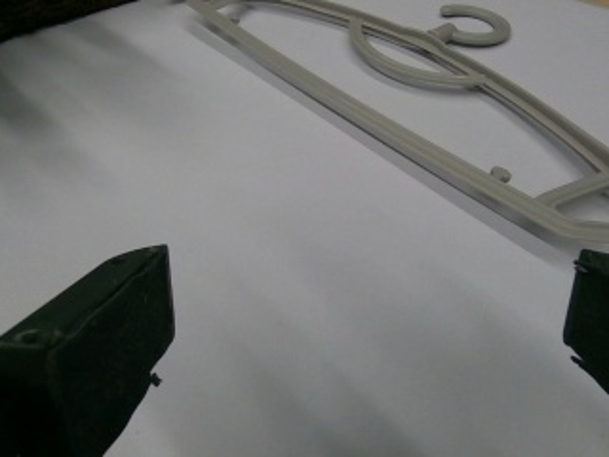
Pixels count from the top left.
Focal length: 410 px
Prompt: How far off is the spot at pixel (48, 294) from whoever took this picture? Tell me briefly.
Response: The distance from the camera to the spot at pixel (48, 294) is 18.4 centimetres.

Prompt: How far off is the spot at pixel (295, 237) from whoever took this picture? Tell me briefly.
Response: The distance from the camera to the spot at pixel (295, 237) is 19.6 centimetres.

Prompt: How far off is the spot at pixel (145, 128) from whoever took this picture? Tell me briefly.
Response: The distance from the camera to the spot at pixel (145, 128) is 25.5 centimetres.

